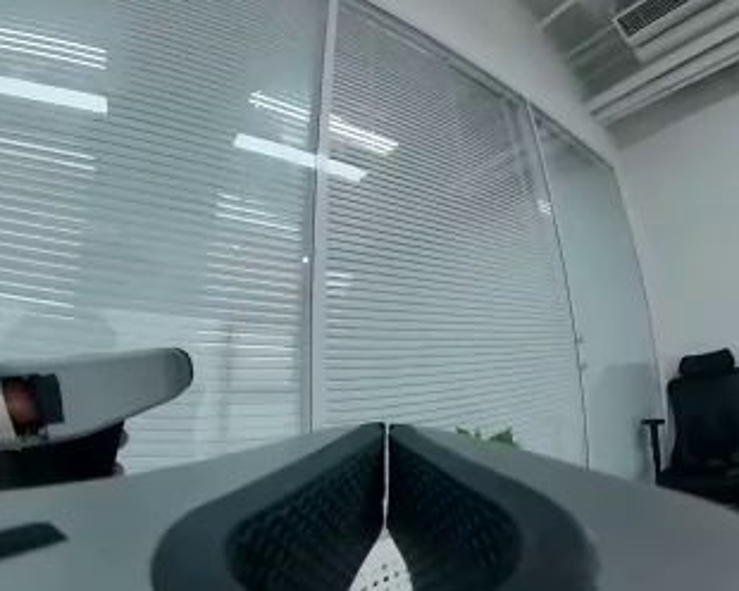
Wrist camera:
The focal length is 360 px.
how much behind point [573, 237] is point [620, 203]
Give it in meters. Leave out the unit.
0.6
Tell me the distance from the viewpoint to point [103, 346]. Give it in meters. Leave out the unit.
0.6
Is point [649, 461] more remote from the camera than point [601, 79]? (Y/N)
N
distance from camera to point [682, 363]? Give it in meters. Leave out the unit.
1.8
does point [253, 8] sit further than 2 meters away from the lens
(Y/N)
N
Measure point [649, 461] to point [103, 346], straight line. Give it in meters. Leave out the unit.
2.4
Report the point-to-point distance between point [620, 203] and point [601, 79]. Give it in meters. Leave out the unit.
1.1
